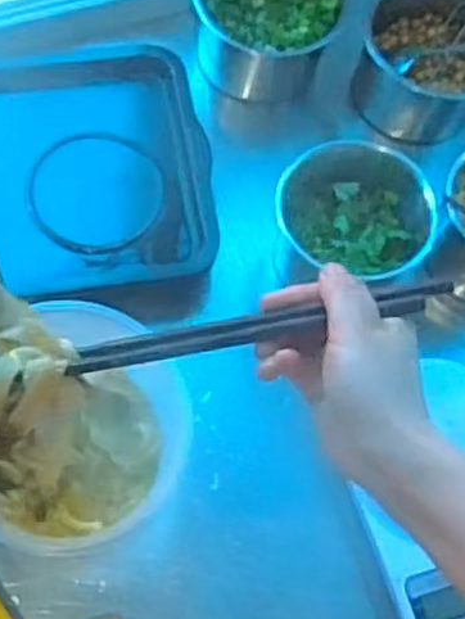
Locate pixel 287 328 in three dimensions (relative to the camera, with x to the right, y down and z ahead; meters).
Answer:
(0.028, 0.010, 0.431)

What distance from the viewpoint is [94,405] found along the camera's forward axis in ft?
1.938

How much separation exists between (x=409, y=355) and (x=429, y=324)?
0.327 m

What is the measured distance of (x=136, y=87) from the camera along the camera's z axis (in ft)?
2.347

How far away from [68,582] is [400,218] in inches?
15.02

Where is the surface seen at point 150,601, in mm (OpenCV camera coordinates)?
(-58, 207, 575)

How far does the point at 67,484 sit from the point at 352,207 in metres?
0.318

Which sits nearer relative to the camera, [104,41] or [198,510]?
[198,510]

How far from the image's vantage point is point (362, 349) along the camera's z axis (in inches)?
15.59

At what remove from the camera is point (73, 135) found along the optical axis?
2.300ft

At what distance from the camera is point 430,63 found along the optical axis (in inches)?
29.84

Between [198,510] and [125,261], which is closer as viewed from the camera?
[198,510]

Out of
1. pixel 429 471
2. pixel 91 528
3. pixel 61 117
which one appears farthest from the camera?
pixel 61 117

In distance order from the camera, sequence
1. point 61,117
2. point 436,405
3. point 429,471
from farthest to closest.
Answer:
point 61,117 > point 436,405 > point 429,471

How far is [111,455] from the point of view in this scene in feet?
1.877

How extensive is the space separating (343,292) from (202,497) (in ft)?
0.812

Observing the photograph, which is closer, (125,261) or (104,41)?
(125,261)

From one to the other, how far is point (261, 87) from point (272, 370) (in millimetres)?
423

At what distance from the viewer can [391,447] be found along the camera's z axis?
379 mm

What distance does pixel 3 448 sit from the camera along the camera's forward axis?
459 mm

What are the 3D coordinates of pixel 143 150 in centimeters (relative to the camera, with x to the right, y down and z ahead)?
(-7.5, -13.2, 69.1)

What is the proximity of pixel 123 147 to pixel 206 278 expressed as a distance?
0.132m

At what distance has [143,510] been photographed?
573mm
